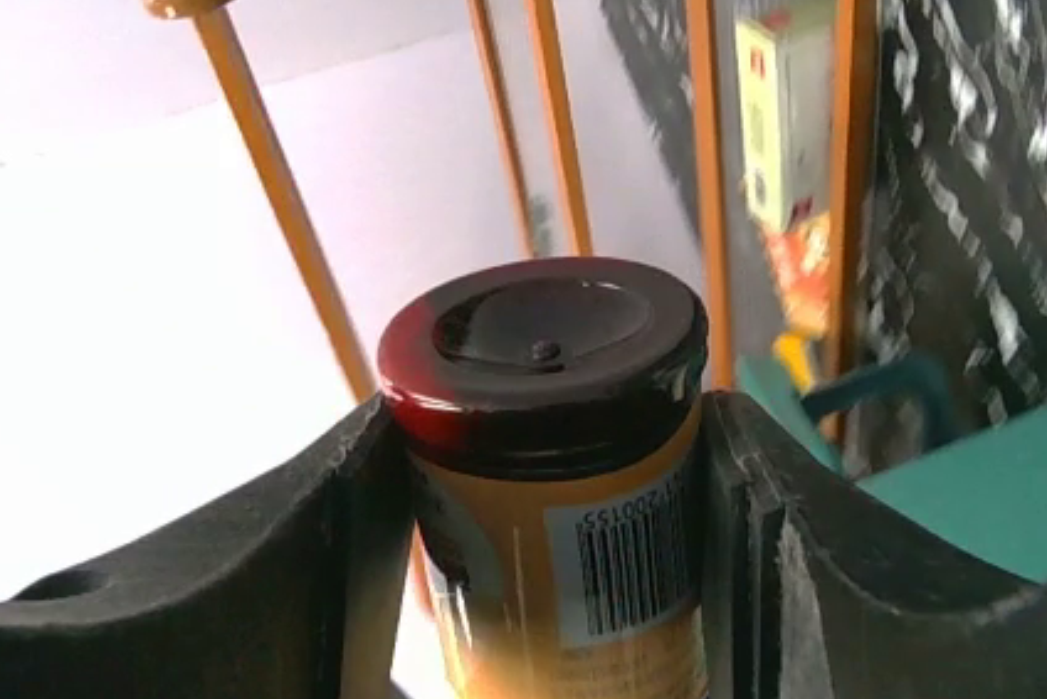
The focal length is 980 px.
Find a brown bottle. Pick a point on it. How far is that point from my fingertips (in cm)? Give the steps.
Where the fingertips would meet: pixel (561, 405), depth ≈ 14.9 cm
Brown bottle: pixel (539, 379), depth ≈ 11.9 cm
Forward = object depth - fingertip depth = 11.9 - 14.9 = -3.0 cm
Right of the fingertips ≈ -0.1 cm
Down from the fingertips ≈ -0.7 cm
Distance = sqrt(forward^2 + right^2 + down^2) = sqrt((-3.0)^2 + (-0.1)^2 + (-0.7)^2) = 3.1 cm
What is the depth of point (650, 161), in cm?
84.7
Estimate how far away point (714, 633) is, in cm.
12.8
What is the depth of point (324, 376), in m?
0.791
